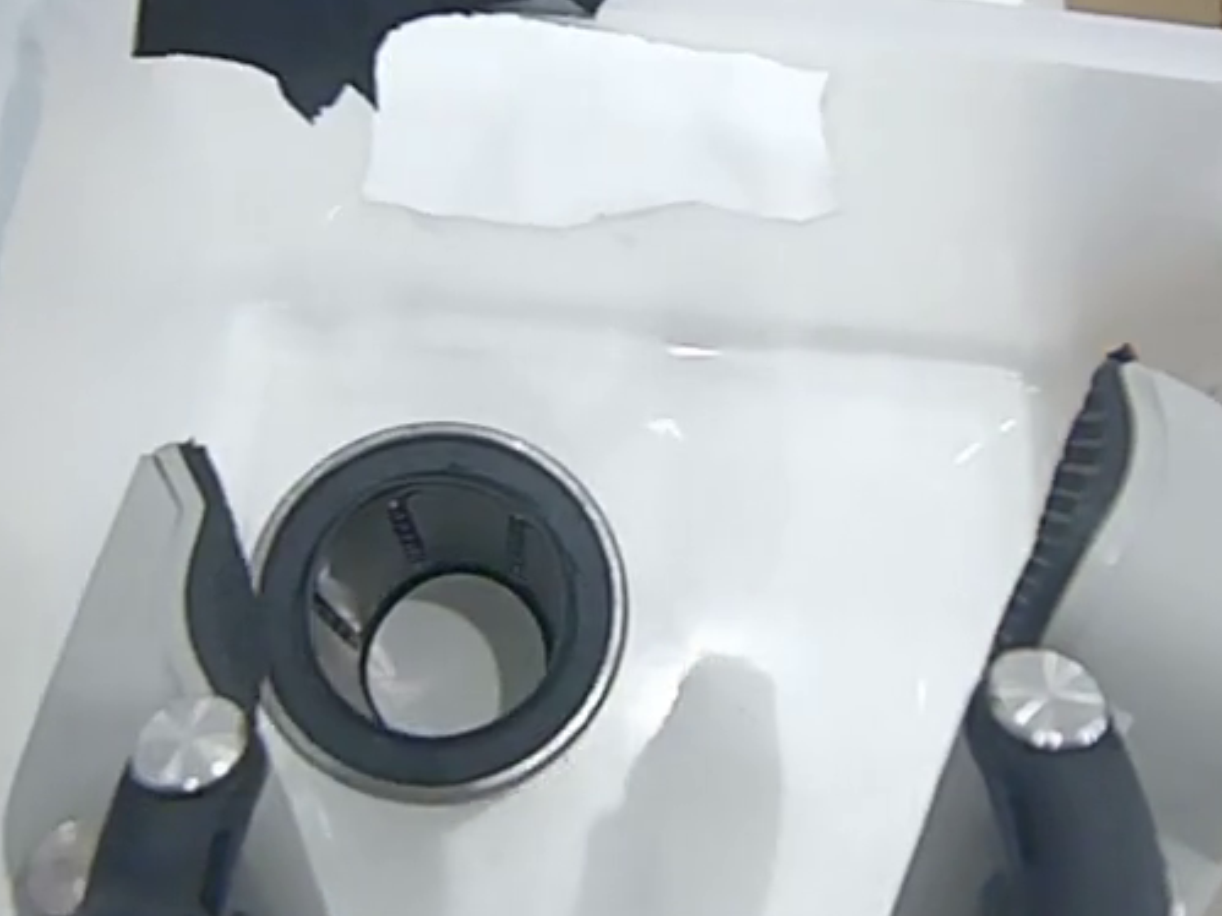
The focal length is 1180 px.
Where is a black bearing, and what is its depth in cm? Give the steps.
Position in the image: (581, 618)
Opposite edges: (432, 426), (452, 805)
Size in the image = √((452 - 432)² + (805 - 426)²) = 380 px
True size ≈ 5.2 cm
Distance = focal length × true size / size in the image = 1180 × 5.2 / 380 = 16.1 cm
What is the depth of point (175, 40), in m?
0.17
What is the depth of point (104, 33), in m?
0.16
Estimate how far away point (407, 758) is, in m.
0.15
